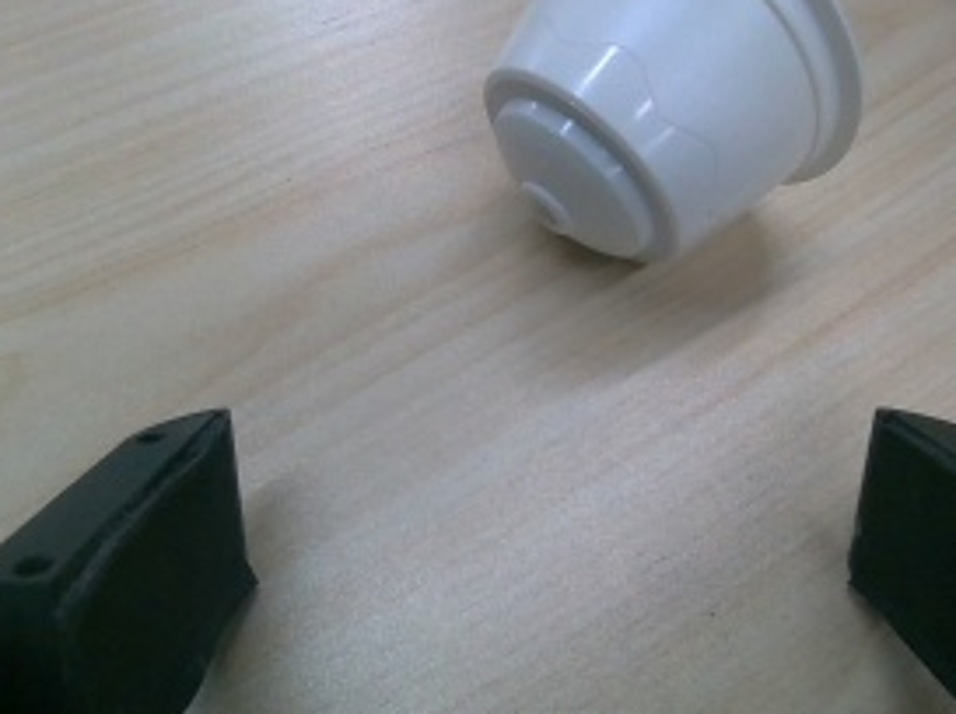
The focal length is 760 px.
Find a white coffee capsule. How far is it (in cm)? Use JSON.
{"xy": [674, 110], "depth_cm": 9.8}
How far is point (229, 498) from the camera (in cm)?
8.8
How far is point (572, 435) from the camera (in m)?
0.117
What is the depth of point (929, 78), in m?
0.153
